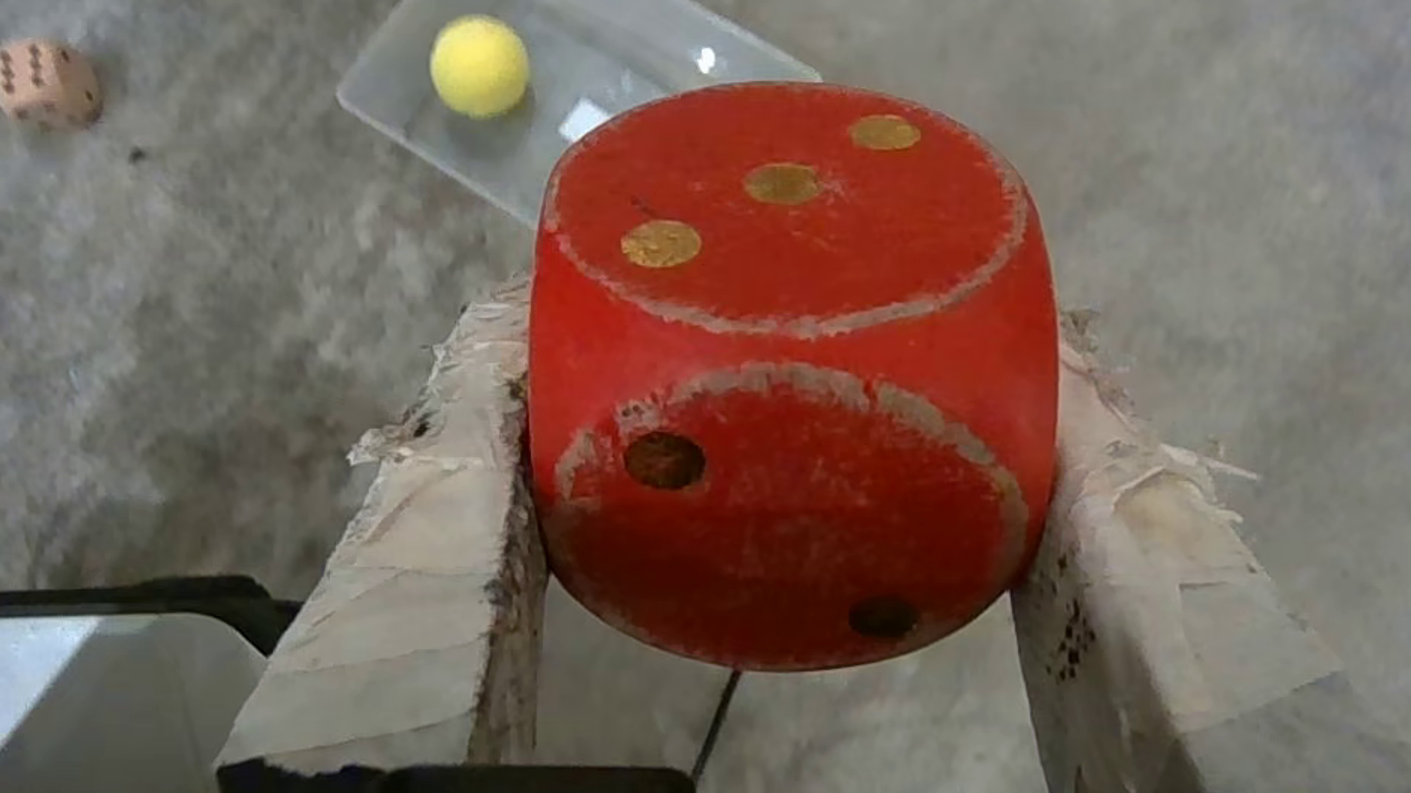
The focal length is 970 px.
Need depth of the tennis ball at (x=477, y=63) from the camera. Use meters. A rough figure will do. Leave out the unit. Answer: 0.65
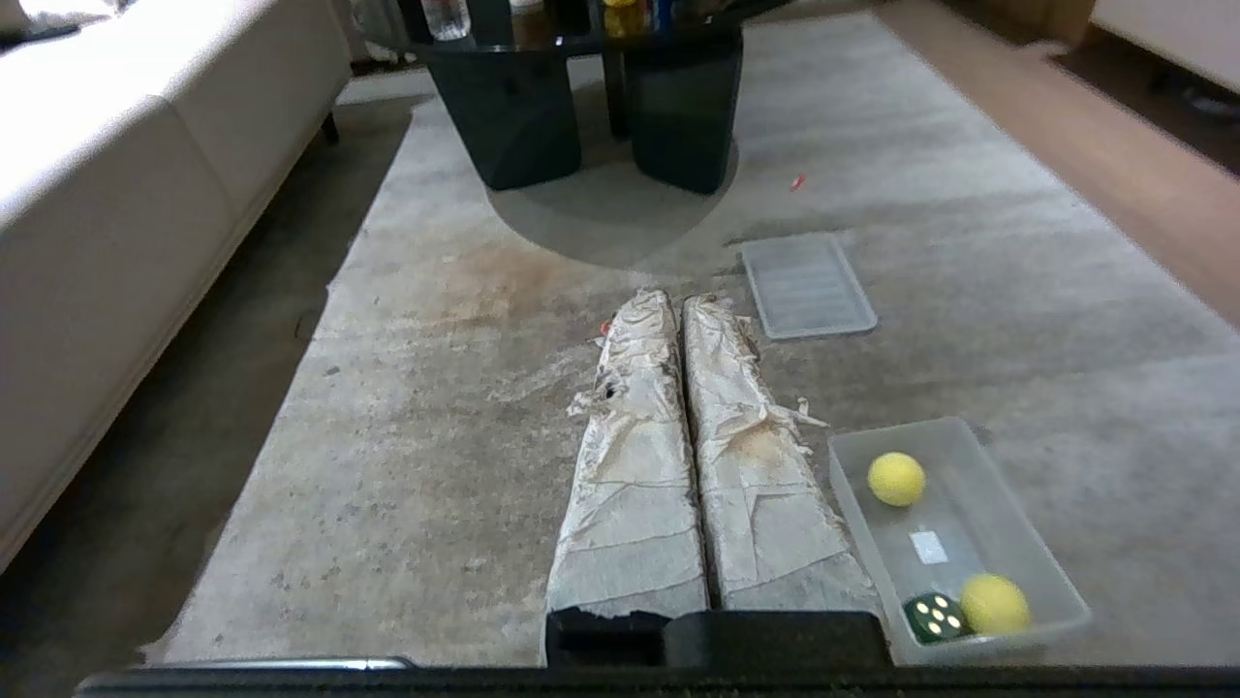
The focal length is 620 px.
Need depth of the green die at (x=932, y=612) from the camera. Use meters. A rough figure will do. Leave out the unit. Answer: 0.66
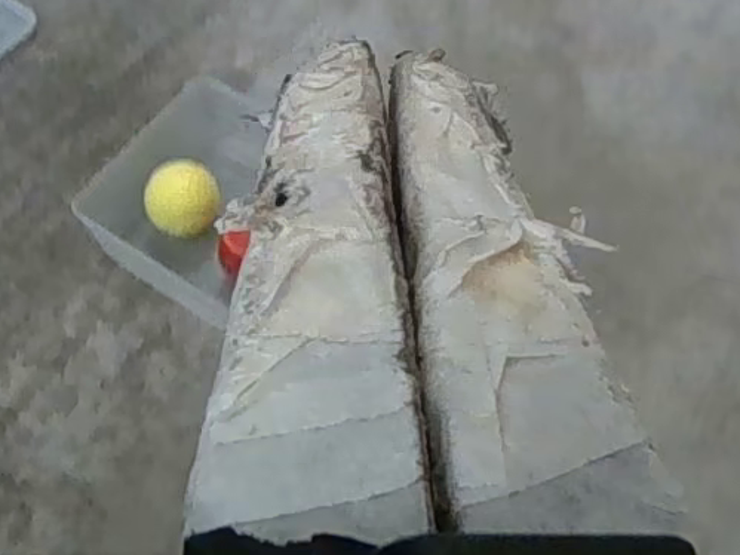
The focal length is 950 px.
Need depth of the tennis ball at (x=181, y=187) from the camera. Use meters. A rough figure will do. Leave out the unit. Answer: 0.84
